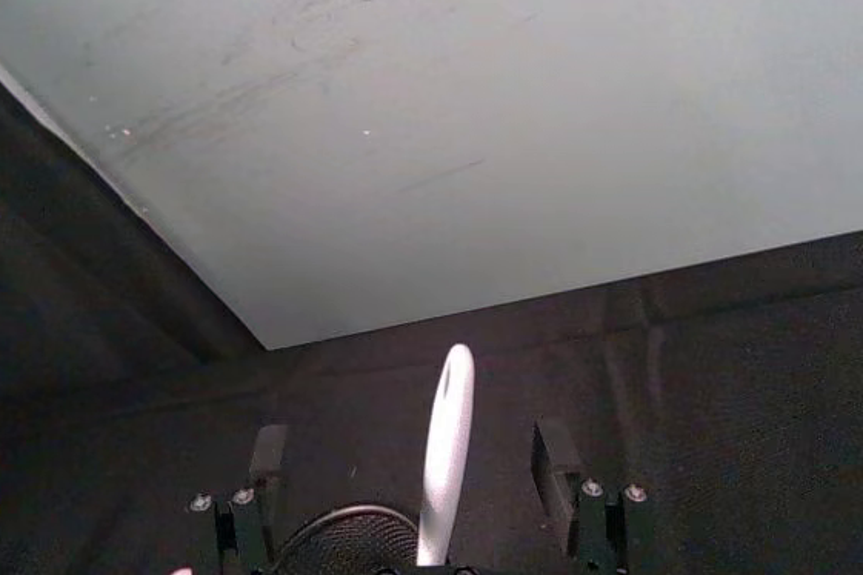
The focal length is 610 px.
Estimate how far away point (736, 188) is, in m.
0.657
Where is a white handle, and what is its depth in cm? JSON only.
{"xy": [448, 445], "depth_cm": 15.8}
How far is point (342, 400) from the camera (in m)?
0.442
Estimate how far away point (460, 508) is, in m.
0.334
